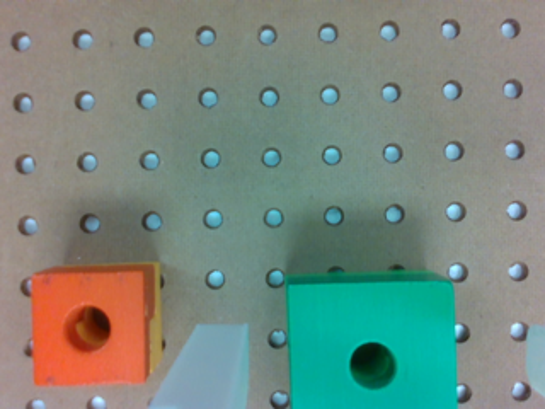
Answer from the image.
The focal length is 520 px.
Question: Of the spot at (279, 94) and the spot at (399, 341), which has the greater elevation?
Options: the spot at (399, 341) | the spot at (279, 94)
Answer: the spot at (399, 341)

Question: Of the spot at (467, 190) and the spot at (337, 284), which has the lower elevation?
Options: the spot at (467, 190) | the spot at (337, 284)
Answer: the spot at (467, 190)

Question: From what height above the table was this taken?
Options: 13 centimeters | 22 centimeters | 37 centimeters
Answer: 22 centimeters

